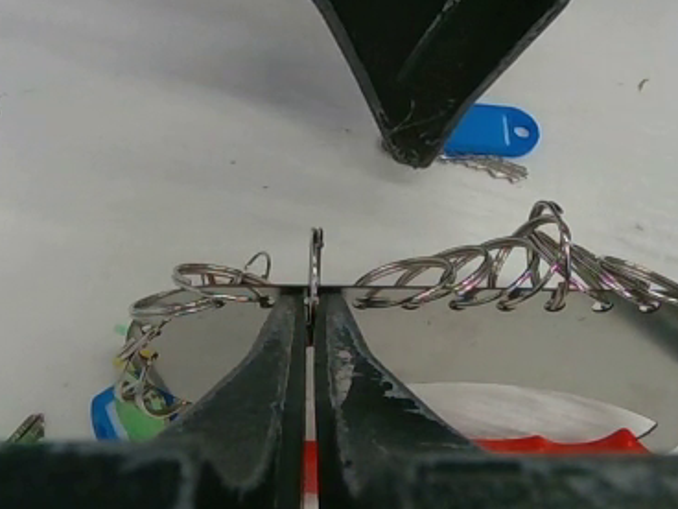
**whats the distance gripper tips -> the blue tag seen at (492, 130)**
13.4 cm

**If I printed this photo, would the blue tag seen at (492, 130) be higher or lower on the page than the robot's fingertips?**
higher

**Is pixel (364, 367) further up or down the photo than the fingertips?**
down

